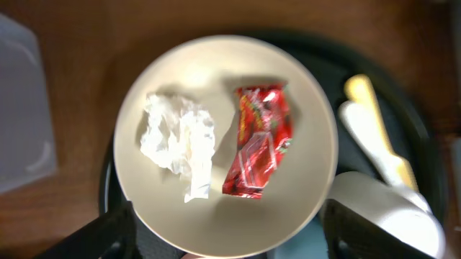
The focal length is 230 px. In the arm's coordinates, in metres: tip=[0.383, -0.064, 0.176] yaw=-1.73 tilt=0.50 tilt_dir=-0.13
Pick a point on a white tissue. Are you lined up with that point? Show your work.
White tissue: pixel (178, 137)
Where the gripper would land: (233, 169)
Gap right in the picture ≈ -0.055 m
Gap up in the picture ≈ 0.033 m
Picture right, in the arm's axes = (cos(yaw), sin(yaw)) = (cos(-1.73), sin(-1.73)) = (-0.159, -0.987)
Picture up, in the arm's axes = (-sin(yaw), cos(yaw)) = (0.987, -0.159)
Move = gap right × picture right + gap up × picture up = -0.055 × (-0.159, -0.987) + 0.033 × (0.987, -0.159) = (0.041, 0.049) m
New position = tip + move = (0.383, -0.064) + (0.041, 0.049) = (0.424, -0.015) m
Length of the move = √(0.041² + 0.049²) = 0.064 m
Lined up (within 0.02 m)? 0.064 ≥ 0.02, so no
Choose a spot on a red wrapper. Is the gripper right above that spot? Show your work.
Red wrapper: pixel (264, 134)
Where the gripper would land: (233, 169)
Gap right in the picture ≈ 0.032 m
Gap up in the picture ≈ 0.036 m
Picture right, in the arm's axes = (cos(yaw), sin(yaw)) = (cos(-1.73), sin(-1.73)) = (-0.159, -0.987)
Picture up, in the arm's axes = (-sin(yaw), cos(yaw)) = (0.987, -0.159)
Move = gap right × picture right + gap up × picture up = 0.032 × (-0.159, -0.987) + 0.036 × (0.987, -0.159) = (0.030, -0.037) m
New position = tip + move = (0.383, -0.064) + (0.030, -0.037) = (0.413, -0.101) m
Length of the move = √(0.030² + (-0.037)²) = 0.048 m
Lined up (within 0.02 m)? 0.048 ≥ 0.02, so no
